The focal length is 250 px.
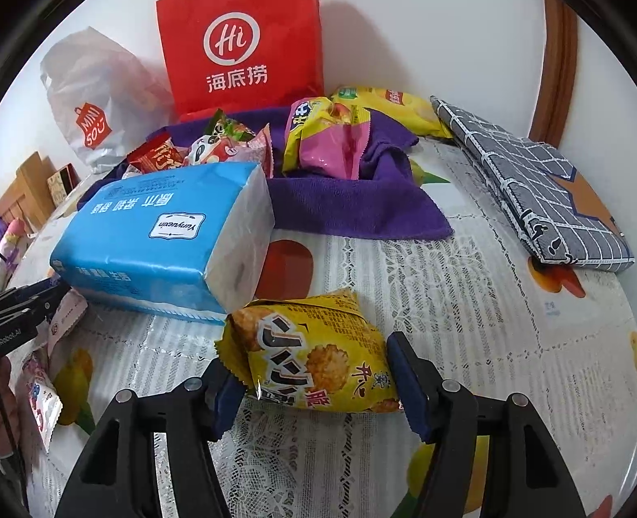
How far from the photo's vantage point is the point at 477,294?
13.6 centimetres

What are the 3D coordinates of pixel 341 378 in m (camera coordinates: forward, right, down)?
(0.085, 0.008, 0.044)

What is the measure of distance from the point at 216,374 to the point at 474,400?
8.9 centimetres

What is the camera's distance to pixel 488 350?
111 millimetres

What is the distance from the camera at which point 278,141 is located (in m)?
0.285

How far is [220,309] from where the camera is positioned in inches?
4.14

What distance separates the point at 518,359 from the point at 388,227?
12.3cm

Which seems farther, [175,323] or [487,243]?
[487,243]

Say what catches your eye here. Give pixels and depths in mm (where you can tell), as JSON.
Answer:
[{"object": "pink-yellow bag", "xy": [330, 141], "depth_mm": 192}, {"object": "puffy yellow snack packet", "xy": [317, 357], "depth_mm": 86}, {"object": "folded grey checked cloth", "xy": [534, 190]}]

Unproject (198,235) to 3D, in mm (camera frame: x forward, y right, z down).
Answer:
(97, -50, -10)

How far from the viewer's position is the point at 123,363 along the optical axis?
0.363 ft

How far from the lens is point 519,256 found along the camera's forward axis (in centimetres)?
15.2

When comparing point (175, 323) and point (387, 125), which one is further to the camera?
point (387, 125)

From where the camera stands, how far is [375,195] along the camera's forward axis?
0.155 metres

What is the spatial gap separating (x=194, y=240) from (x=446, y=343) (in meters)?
0.134

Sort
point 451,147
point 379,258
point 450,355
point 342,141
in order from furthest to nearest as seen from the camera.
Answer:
point 451,147, point 342,141, point 379,258, point 450,355

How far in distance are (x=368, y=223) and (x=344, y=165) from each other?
6.1 cm

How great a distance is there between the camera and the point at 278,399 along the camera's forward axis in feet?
0.275
